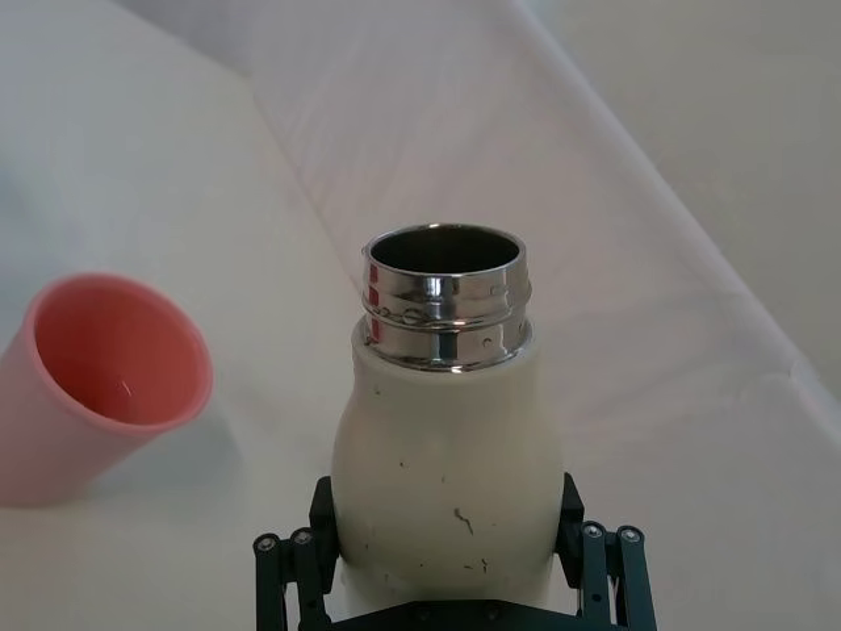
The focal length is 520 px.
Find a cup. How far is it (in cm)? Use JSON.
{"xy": [107, 368], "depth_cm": 22.0}
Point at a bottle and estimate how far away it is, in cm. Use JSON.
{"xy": [448, 467], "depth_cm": 12.5}
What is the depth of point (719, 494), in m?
0.394
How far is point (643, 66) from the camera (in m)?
0.519
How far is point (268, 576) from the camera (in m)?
0.139
